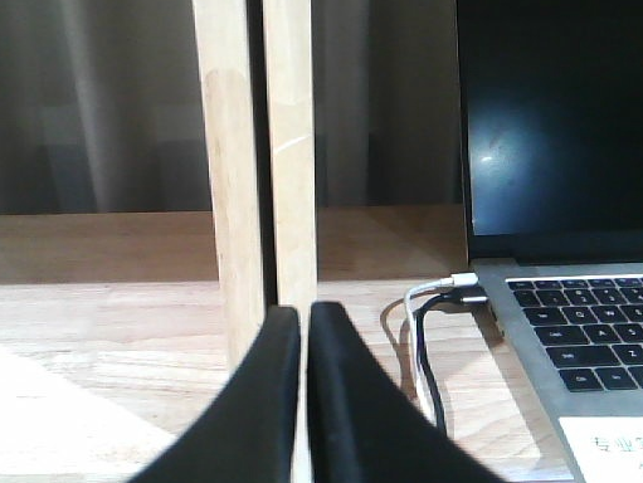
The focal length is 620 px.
- more remote of the spot at 444,457 and the spot at 437,331: spot at 437,331
- estimated 3D distance, the spot at 160,428 to the spot at 303,237 (cm): 16.9
- the spot at 303,237 camera depth (cm): 24.1
